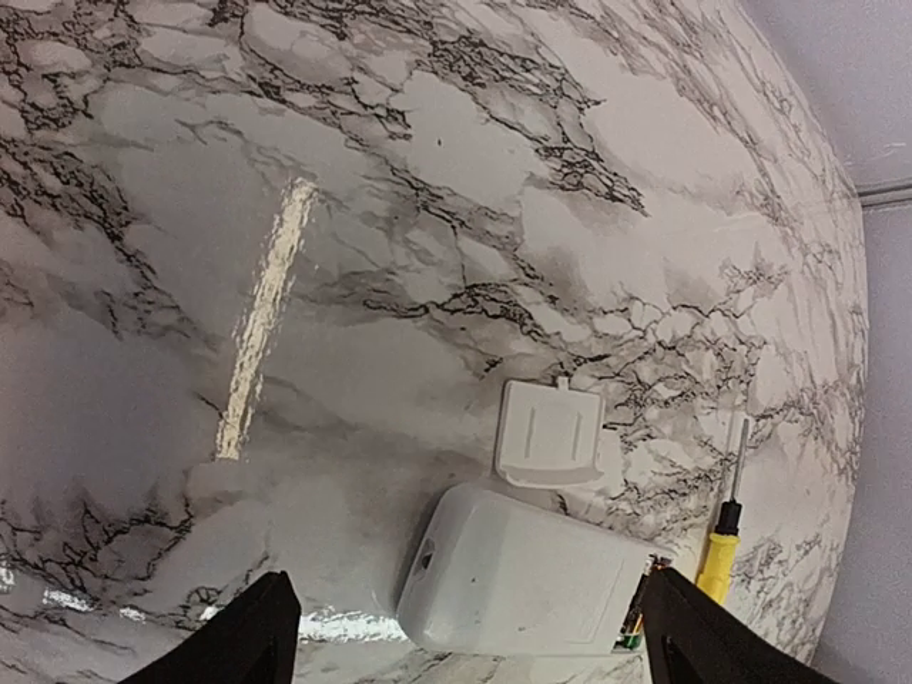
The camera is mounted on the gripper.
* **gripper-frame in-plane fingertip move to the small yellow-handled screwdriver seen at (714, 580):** 13.8 cm right; 12.2 cm down
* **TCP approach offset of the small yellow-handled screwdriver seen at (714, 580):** 9.0 cm
